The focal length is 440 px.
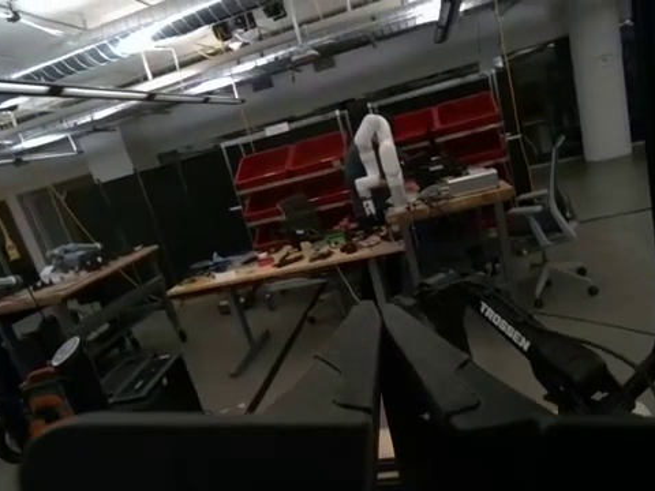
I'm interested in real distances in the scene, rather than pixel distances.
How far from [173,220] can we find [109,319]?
4.432 ft

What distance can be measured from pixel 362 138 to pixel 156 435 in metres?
2.697

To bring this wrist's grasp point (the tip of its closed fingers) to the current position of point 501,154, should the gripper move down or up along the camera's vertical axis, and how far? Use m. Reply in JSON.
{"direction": "up", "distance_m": 0.872}

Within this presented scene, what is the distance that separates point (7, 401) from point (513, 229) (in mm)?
3664

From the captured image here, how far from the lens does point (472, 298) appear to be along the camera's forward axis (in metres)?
0.680

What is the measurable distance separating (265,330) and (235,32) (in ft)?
10.155

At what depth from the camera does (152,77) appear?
194.04 inches

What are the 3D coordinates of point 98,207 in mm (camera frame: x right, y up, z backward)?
(-2550, 418, -4998)

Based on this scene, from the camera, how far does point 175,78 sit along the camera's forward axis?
4.986 m

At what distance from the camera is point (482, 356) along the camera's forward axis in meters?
2.760

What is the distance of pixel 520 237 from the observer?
3.206 metres

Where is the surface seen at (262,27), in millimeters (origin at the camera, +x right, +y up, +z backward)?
(-694, 2342, -4774)

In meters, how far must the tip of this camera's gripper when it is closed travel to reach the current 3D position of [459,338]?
0.691

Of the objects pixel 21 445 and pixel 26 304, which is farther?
pixel 26 304

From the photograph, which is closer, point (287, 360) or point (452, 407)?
point (452, 407)

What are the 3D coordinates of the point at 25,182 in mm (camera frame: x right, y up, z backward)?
(-3651, 766, -5421)

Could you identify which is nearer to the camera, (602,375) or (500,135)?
(602,375)

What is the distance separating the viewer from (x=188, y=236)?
181.82 inches

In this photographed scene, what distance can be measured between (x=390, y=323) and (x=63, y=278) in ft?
13.774

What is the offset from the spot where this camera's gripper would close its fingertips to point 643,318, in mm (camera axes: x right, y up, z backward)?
(1967, -438, -2562)

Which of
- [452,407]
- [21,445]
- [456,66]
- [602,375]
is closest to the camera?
[452,407]

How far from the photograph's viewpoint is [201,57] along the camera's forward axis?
5.145 metres

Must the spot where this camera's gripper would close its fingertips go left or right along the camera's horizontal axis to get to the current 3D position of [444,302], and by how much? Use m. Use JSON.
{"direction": "right", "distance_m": 0.178}

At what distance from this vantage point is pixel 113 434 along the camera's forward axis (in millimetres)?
35

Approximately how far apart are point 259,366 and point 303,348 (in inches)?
14.22

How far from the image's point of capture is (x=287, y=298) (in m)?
4.728

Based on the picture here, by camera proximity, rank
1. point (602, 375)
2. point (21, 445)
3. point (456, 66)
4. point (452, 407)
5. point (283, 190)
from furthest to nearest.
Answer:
point (456, 66) → point (283, 190) → point (21, 445) → point (602, 375) → point (452, 407)
